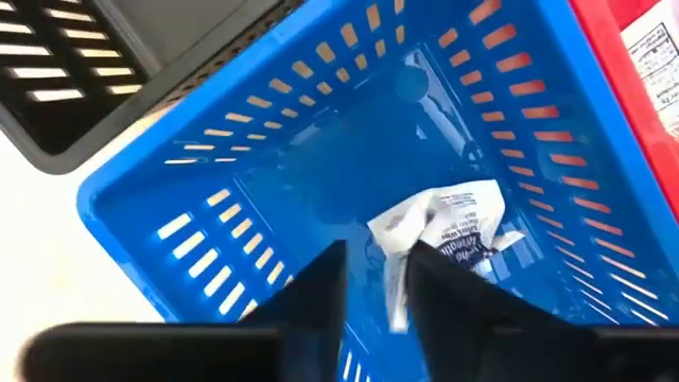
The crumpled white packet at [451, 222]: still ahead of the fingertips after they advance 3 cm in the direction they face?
Nope.
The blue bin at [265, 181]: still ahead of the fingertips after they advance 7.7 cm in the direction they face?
Nope.
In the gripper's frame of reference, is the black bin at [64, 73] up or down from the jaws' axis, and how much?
Up 5.4 cm.
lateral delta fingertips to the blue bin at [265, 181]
Left 4.2 cm.
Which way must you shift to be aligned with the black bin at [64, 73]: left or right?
Left.
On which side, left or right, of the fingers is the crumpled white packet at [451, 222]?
Right.
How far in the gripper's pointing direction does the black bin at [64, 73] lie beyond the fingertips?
Around 0.8 cm.
